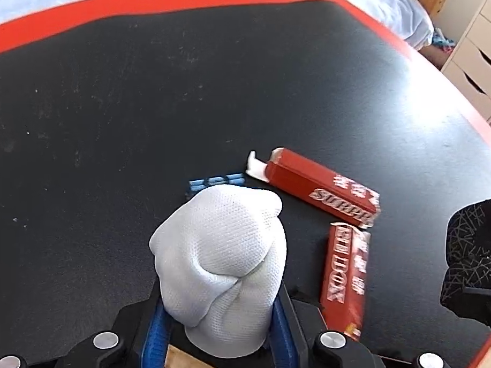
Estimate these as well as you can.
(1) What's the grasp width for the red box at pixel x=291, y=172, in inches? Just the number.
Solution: 1.1
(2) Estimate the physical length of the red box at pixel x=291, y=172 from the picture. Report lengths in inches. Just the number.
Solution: 3.9
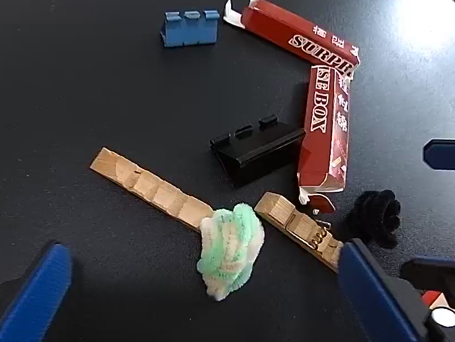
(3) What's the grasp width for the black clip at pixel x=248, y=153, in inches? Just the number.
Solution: 1.0
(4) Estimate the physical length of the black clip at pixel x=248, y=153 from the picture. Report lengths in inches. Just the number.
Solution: 1.7
